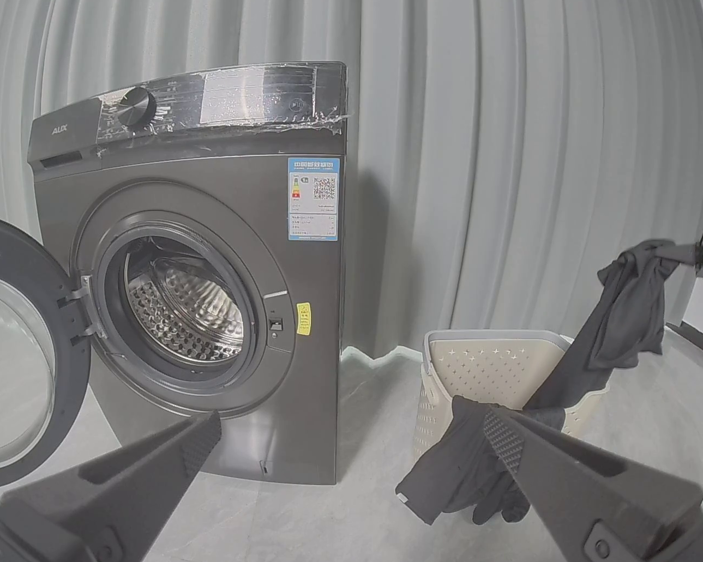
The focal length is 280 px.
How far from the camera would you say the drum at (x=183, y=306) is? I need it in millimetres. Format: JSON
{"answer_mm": 641}
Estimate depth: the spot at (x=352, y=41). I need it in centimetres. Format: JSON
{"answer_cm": 72.6}
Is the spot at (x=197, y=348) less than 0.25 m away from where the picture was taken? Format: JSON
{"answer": false}
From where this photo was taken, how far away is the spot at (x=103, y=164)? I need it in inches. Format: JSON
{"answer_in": 12.9}
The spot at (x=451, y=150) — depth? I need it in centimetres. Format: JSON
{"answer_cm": 85.3}
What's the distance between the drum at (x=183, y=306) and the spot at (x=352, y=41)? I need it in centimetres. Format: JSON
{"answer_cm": 94.0}
